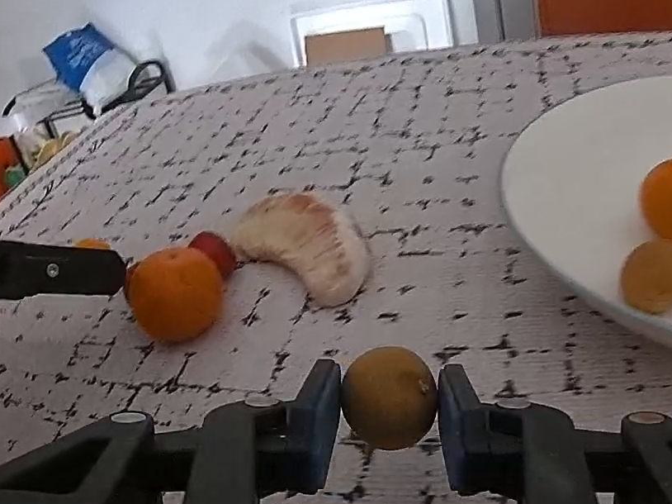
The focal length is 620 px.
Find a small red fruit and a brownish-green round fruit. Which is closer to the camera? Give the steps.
Small red fruit: at (208, 240), depth ≈ 28.4 cm
Brownish-green round fruit: at (386, 404), depth ≈ 12.2 cm
Compare the depths: 12.2 < 28.4
Closer to the camera: brownish-green round fruit
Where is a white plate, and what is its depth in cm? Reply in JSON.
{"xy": [574, 173], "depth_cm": 26.9}
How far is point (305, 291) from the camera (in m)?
0.270
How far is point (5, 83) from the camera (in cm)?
201.2
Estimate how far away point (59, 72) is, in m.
1.713
